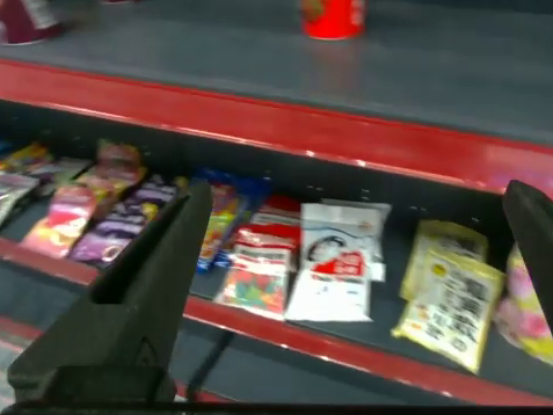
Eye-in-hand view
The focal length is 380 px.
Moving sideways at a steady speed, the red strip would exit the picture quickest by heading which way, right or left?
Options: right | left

right

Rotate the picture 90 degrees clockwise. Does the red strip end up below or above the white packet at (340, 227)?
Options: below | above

below

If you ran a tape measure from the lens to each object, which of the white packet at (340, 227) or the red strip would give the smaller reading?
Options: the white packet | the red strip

the red strip

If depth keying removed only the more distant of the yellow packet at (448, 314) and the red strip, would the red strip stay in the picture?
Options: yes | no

yes

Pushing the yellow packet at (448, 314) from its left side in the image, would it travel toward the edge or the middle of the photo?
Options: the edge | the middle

the edge

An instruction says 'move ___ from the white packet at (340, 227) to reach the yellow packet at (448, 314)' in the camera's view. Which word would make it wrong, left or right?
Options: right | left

left

